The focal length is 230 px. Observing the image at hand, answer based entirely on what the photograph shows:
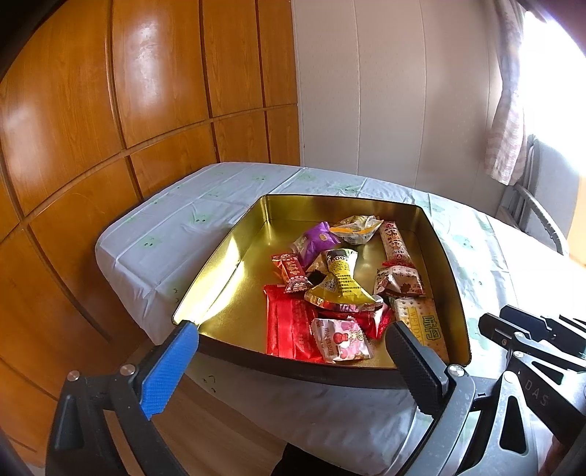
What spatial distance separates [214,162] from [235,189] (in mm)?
429

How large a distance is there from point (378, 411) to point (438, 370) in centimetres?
13.5

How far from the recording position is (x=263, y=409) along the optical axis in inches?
6.78

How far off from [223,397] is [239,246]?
20.6 centimetres

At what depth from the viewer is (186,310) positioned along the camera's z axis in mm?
214

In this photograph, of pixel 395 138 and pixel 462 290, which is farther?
pixel 395 138

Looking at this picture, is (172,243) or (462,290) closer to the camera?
(462,290)

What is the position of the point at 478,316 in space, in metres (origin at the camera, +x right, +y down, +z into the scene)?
(0.242, 0.078, 0.208)

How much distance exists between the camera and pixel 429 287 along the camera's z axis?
0.833 ft

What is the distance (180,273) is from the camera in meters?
0.308

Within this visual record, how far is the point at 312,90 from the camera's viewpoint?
1.143m

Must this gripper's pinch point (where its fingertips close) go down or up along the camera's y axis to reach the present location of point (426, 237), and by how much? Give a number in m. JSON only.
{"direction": "up", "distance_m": 0.062}

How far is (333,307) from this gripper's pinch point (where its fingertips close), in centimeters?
9.7

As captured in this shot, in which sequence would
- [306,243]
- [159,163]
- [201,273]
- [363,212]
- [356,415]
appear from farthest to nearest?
[159,163] → [363,212] → [306,243] → [201,273] → [356,415]

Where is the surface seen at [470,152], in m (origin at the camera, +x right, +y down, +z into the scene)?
(1.035, -0.595, 0.885)

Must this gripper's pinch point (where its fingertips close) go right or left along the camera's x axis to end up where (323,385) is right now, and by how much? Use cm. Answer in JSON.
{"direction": "right", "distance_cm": 3.0}

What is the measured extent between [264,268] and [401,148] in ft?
4.137

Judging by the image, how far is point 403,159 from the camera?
115.8 centimetres

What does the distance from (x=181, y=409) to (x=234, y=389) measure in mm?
669

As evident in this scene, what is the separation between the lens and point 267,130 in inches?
42.72

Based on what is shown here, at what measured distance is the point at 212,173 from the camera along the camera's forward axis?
0.662 m

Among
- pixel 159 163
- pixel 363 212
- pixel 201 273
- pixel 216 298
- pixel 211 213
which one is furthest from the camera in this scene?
pixel 159 163

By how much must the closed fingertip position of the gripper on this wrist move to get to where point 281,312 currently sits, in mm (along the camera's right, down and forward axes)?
(-10, 24, 97)

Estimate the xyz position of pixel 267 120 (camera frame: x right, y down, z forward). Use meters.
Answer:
(-0.127, -0.727, 1.049)

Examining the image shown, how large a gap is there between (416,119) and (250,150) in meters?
0.952

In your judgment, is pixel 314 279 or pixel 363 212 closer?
pixel 314 279

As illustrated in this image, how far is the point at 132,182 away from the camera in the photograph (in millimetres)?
554
